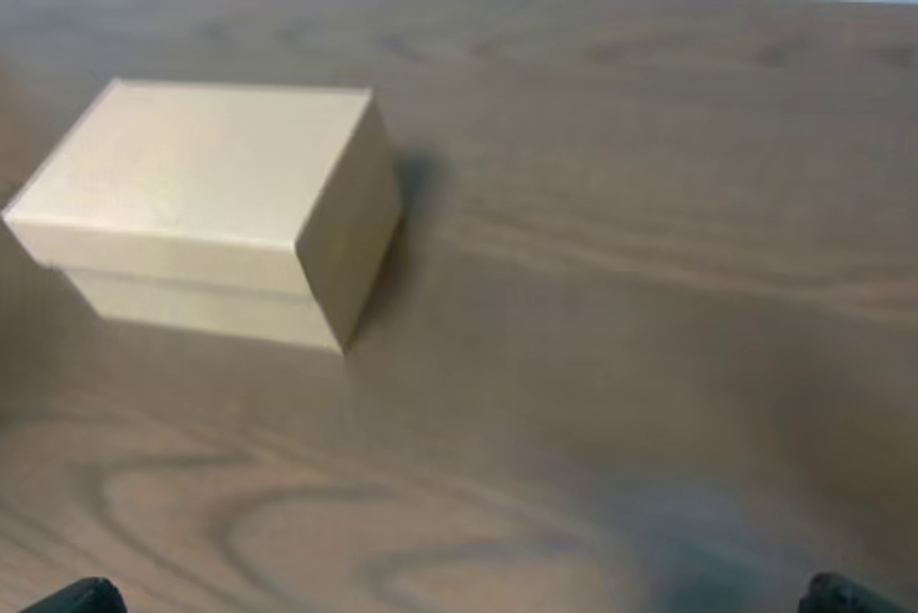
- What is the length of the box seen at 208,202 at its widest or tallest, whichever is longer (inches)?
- Roughly 8.9 in.
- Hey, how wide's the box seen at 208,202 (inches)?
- That'd be about 6.2 in.
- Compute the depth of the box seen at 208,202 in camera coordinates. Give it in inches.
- It's about 15.1 in away.
